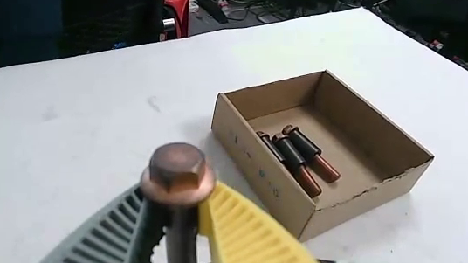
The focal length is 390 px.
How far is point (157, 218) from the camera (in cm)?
11.4
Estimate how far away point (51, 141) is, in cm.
39.7
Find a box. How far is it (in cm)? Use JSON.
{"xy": [260, 155], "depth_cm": 35.0}
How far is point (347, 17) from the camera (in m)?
0.72
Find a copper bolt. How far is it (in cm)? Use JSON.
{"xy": [179, 224], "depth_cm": 11.7}
